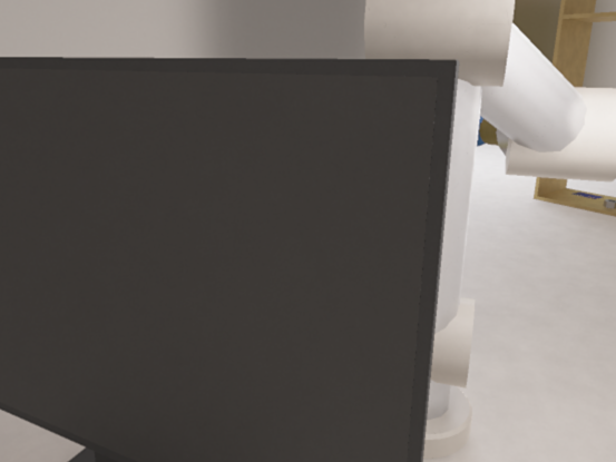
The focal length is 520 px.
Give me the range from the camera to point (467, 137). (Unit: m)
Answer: roughly 0.477 metres
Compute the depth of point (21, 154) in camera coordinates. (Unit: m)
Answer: roughly 0.431 metres
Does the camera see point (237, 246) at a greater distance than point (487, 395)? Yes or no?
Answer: no
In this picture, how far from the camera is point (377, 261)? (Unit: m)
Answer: roughly 0.315 metres
